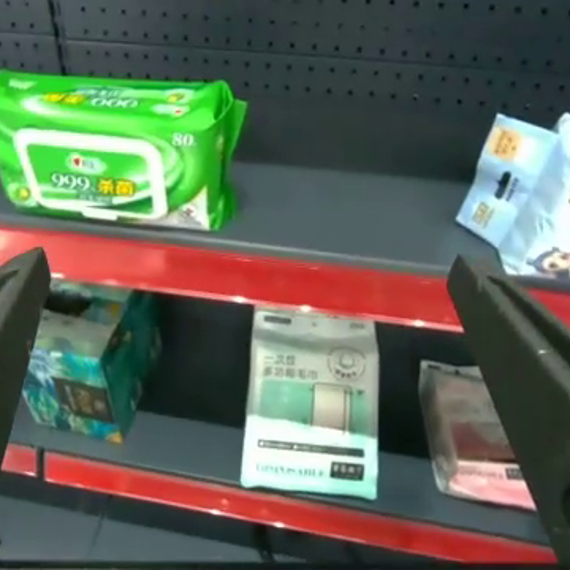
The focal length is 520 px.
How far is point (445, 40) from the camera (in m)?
0.55
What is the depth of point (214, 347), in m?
0.85
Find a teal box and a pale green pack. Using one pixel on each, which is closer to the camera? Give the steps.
Teal box: pixel (87, 364), depth ≈ 61.7 cm
Pale green pack: pixel (309, 395), depth ≈ 69.6 cm
Comparison: 61.7 < 69.6
Answer: teal box
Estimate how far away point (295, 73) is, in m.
0.61
